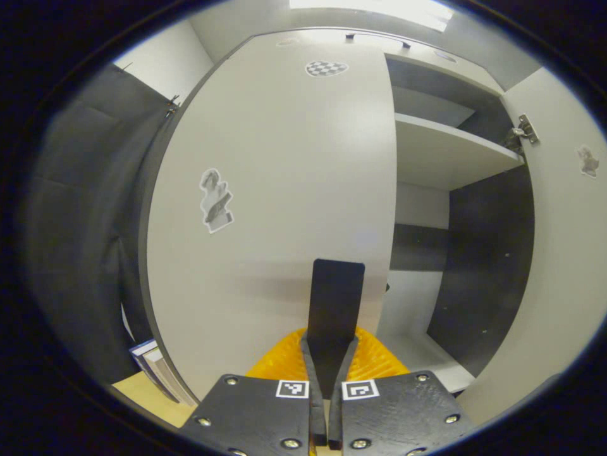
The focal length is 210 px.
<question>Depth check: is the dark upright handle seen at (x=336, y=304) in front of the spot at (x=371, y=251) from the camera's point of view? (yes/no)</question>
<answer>yes</answer>
